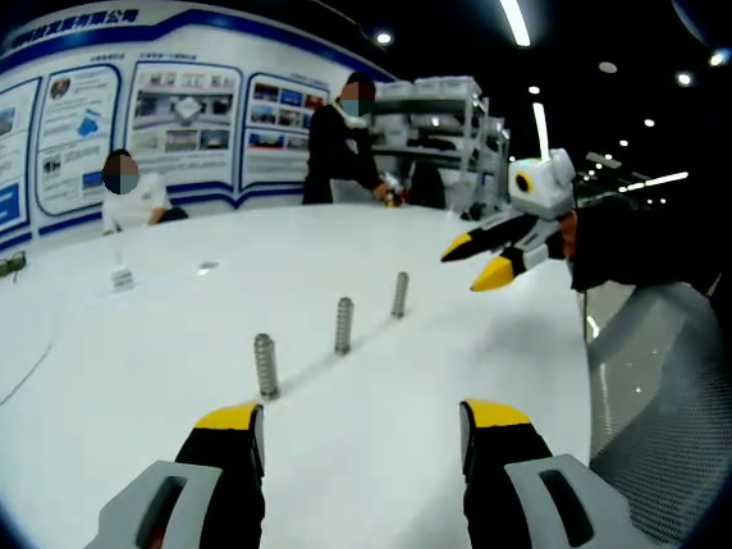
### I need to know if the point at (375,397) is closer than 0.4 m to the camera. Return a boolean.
true

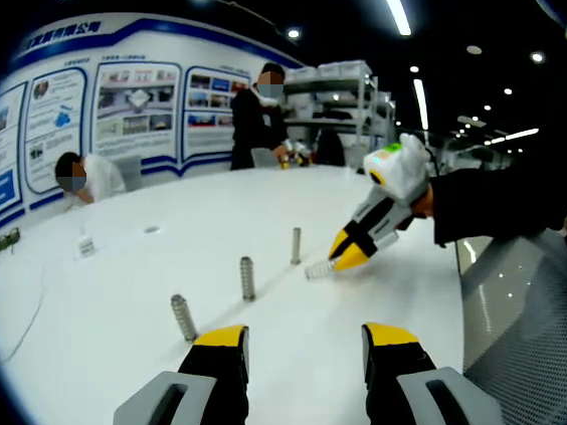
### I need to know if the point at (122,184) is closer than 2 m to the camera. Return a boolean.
true

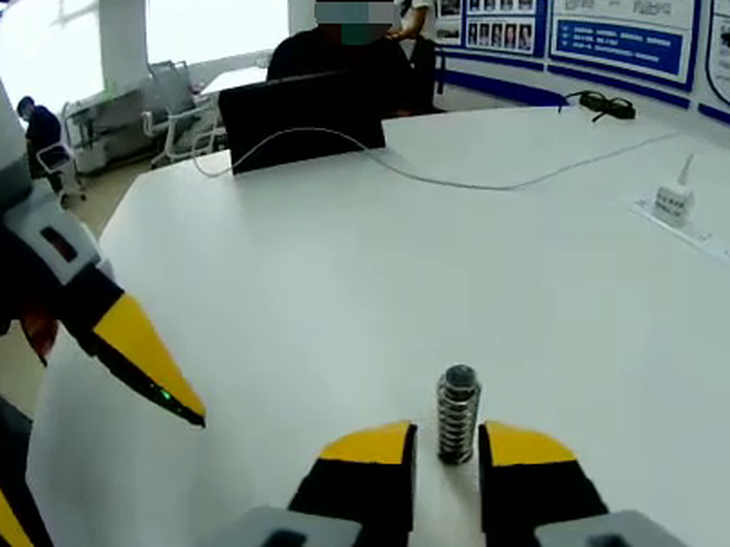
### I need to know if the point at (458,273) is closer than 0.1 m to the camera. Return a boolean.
false

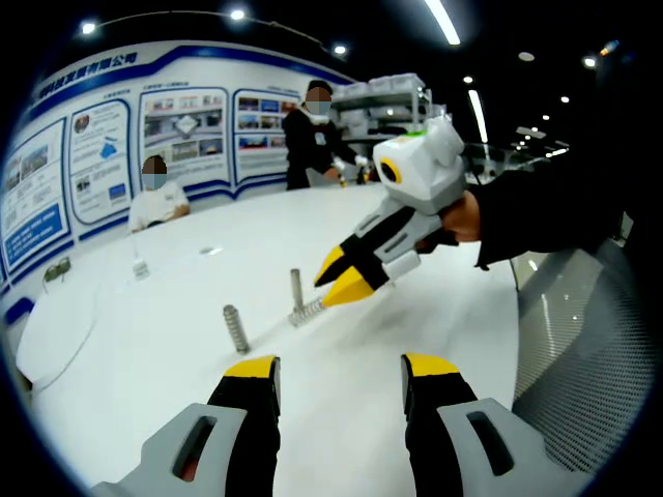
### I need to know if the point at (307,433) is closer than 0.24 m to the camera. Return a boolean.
true

